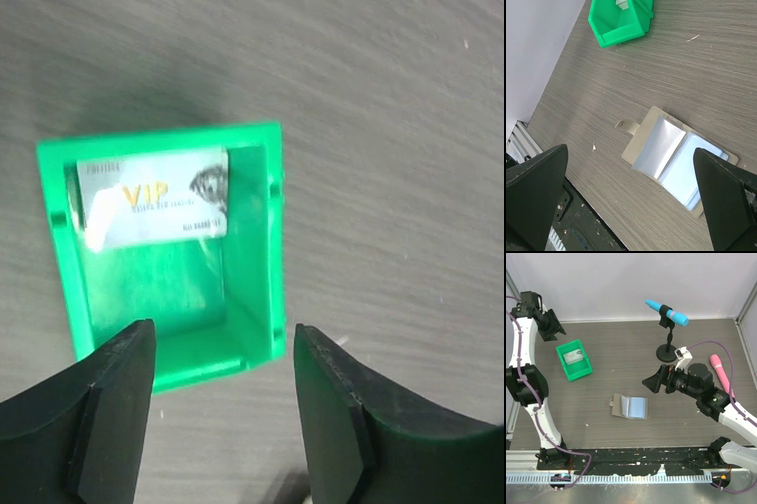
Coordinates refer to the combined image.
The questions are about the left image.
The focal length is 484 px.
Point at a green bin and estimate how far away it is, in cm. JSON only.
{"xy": [59, 257], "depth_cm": 23.3}
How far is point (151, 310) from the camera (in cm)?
34.5
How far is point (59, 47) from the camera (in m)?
0.269
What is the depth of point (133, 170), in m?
0.280
